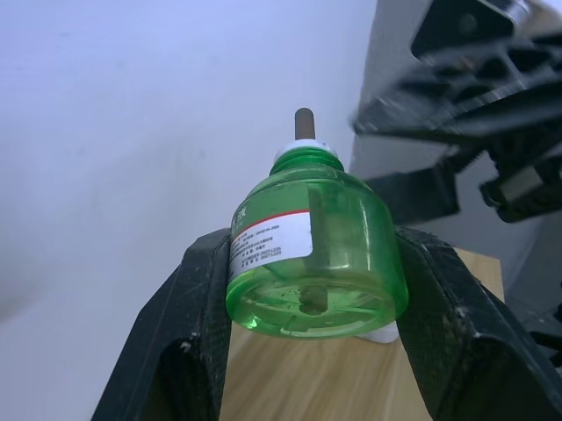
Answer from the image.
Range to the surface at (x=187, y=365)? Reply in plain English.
It's roughly 6.0 centimeters from the lens.
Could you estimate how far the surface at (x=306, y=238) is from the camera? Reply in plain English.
The camera is 6.9 centimeters from the surface at (x=306, y=238).
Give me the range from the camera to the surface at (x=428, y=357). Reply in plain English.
I'd say 6.9 centimeters.
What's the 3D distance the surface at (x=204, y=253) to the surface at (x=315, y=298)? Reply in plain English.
They're about 2.7 centimeters apart.
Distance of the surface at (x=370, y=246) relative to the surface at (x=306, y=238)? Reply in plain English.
Around 1.4 centimeters, point to point.
